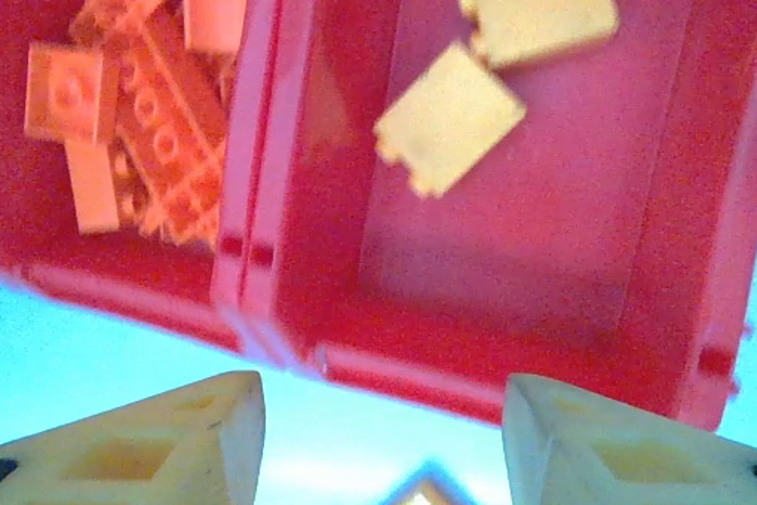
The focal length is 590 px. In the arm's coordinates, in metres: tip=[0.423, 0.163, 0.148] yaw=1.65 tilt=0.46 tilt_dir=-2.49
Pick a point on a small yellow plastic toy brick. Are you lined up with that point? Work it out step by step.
Small yellow plastic toy brick: at (456, 110)
Where the gripper would land: (471, 256)
Gap right in the image ≈ -0.002 m
Gap up in the image ≈ 0.051 m
Image right, in the arm's axes = (cos(yaw), sin(yaw)) = (cos(1.65), sin(1.65)) = (-0.079, 0.997)
Image up, in the arm's axes = (-sin(yaw), cos(yaw)) = (-0.997, -0.079)
Move = gap right × image right + gap up × image up = -0.002 × (-0.079, 0.997) + 0.051 × (-0.997, -0.079) = (-0.051, -0.006) m
Target = tip + move = (0.423, 0.163) + (-0.051, -0.006) = (0.372, 0.157) m
Length of the move = √((-0.051)² + (-0.006)²) = 0.051 m
Lined up (within 0.02 m)? 0.051 ≥ 0.02, so no
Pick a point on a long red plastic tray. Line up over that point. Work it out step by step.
Long red plastic tray: at (588, 259)
Where the gripper would land: (471, 256)
Gap right in the image ≈ 0.041 m
Gap up in the image ≈ 0.001 m
Image right, in the arm's axes = (cos(yaw), sin(yaw)) = (cos(1.65), sin(1.65)) = (-0.079, 0.997)
Image up, in the arm's axes = (-sin(yaw), cos(yaw)) = (-0.997, -0.079)
Move = gap right × image right + gap up × image up = 0.041 × (-0.079, 0.997) + 0.001 × (-0.997, -0.079) = (-0.004, 0.041) m
Target = tip + move = (0.423, 0.163) + (-0.004, 0.041) = (0.419, 0.204) m
Length of the move = √((-0.004)² + 0.041²) = 0.041 m
Lined up to begin with (within 0.02 m)? 0.041 ≥ 0.02, so no
